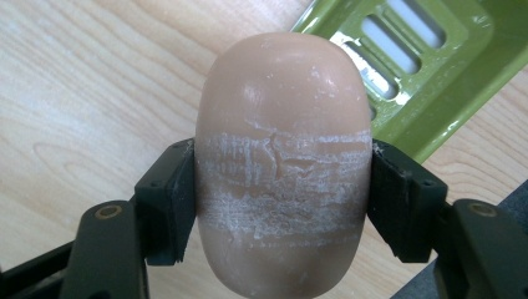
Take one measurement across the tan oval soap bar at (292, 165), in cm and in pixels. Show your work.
Actual span: about 5.3 cm
Endpoints: (196, 165), (369, 165)
Span in pixels = 369 - 196 = 173 px
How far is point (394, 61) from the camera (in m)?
0.151
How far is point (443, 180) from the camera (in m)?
0.182
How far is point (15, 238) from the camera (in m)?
0.195
